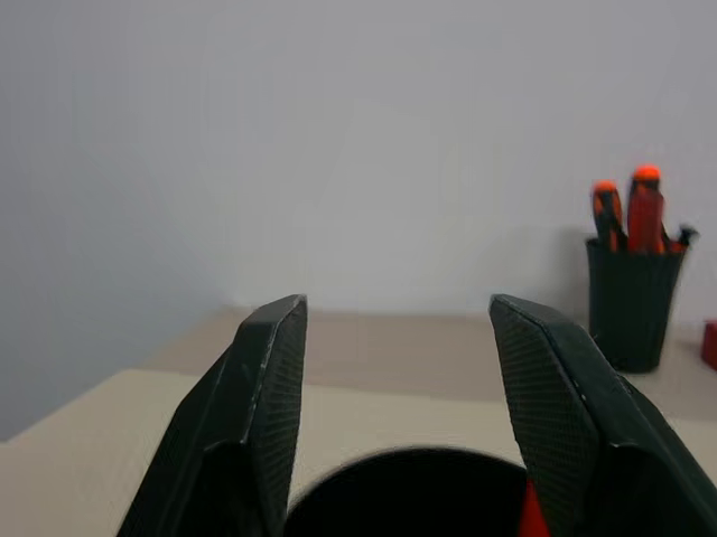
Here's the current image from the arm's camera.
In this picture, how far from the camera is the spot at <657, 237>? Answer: 41.8cm.
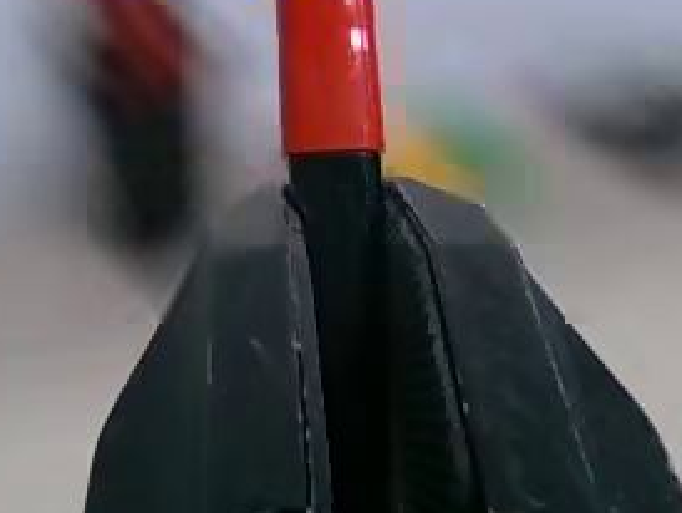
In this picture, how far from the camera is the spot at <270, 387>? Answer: 6.8cm.
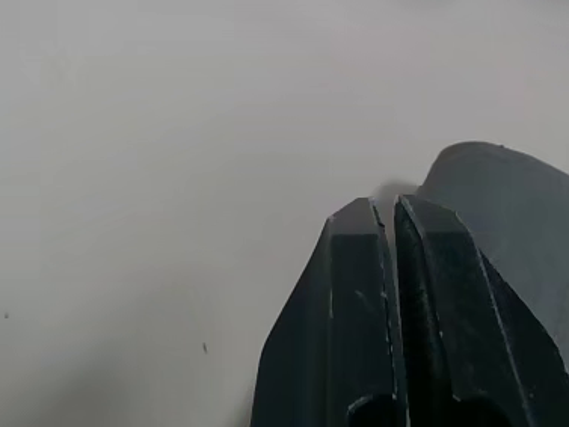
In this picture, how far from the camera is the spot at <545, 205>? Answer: 14.7cm.
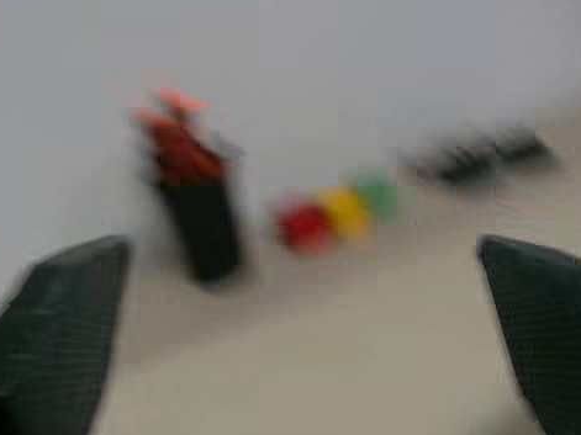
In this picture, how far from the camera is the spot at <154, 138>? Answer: 42.8cm.
